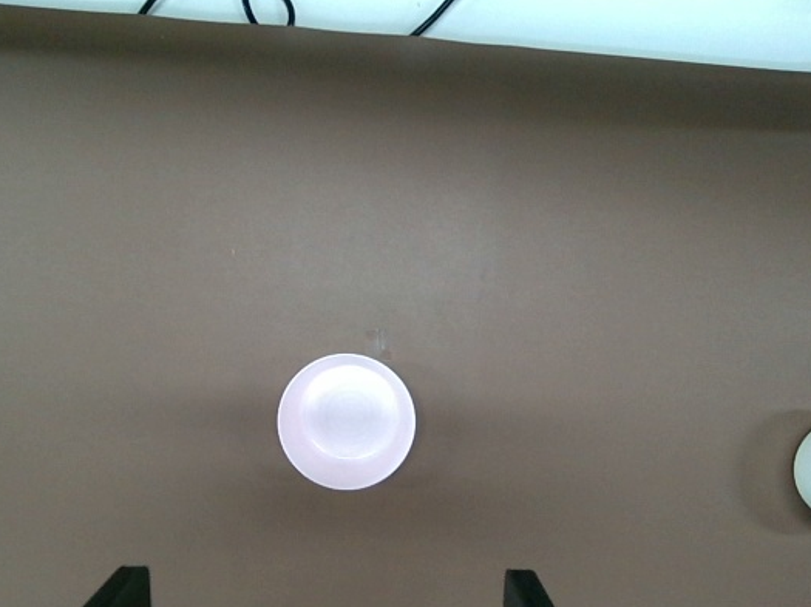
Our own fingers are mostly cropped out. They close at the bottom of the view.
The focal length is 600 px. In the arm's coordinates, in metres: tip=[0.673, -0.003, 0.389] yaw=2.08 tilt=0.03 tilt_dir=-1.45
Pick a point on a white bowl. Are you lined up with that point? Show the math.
White bowl: at (348, 408)
Going straight down, the gripper lands at: (368, 387)
Error right in the image ≈ -0.019 m
Error up in the image ≈ -0.019 m
Image right, in the arm's axes = (cos(yaw), sin(yaw)) = (cos(2.08), sin(2.08)) = (-0.487, 0.873)
Image up, in the arm's axes = (-sin(yaw), cos(yaw)) = (-0.873, -0.487)
Move = error right * image right + error up * image up = -0.019 * (-0.487, 0.873) + (-0.019) * (-0.873, -0.487) = (0.026, -0.007) m
Target = tip + move = (0.673, -0.003) + (0.026, -0.007) = (0.699, -0.010) m
Length of the move = sqrt(0.026^2 + (-0.007)^2) = 0.027 m
Lined up (within 0.02 m)? 0.027 >= 0.02, so no
